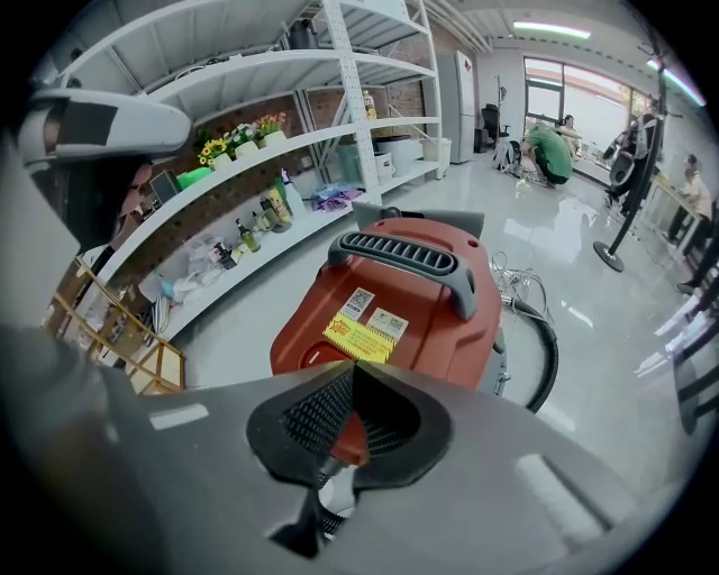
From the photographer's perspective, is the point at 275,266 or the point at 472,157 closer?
the point at 275,266

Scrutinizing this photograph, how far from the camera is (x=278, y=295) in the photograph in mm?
770

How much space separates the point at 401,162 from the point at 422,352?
1276 millimetres

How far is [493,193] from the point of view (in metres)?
1.11

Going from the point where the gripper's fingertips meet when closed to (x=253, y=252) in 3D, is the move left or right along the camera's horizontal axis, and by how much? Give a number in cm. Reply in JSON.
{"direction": "left", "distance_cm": 51.1}

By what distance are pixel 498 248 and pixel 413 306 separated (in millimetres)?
886

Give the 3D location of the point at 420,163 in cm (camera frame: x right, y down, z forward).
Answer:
(60.4, -111.1, 135.1)

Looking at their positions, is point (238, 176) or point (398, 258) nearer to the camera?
point (398, 258)

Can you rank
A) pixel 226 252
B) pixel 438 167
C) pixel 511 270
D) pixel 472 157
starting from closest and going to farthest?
pixel 511 270 → pixel 226 252 → pixel 438 167 → pixel 472 157

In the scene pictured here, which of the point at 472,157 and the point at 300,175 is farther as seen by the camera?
the point at 472,157

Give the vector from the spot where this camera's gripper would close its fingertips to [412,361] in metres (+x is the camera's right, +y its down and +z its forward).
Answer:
(0.047, 0.003, 0.003)

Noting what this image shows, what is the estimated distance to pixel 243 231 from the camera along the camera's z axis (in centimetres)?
68.9

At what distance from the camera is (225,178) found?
482 mm

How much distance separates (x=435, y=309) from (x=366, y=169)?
1.00 m

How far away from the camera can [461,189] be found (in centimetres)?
123.3

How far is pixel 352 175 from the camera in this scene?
3.767ft

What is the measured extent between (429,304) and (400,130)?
7.695 feet

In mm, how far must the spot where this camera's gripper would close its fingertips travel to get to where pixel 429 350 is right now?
59

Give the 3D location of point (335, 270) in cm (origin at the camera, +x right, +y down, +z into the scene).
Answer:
(-2.2, -1.2, 17.4)

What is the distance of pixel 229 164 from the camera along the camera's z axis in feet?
1.56

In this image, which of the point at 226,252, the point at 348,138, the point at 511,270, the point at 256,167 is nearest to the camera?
the point at 511,270

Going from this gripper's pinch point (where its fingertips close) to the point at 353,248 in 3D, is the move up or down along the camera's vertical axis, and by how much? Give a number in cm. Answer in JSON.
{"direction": "up", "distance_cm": 8.1}

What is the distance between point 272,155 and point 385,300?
761mm

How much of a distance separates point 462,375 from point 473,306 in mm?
53

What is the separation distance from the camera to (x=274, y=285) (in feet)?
2.70

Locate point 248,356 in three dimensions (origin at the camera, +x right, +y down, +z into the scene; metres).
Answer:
(-0.441, 0.309, 0.594)

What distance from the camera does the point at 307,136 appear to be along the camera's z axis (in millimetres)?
595
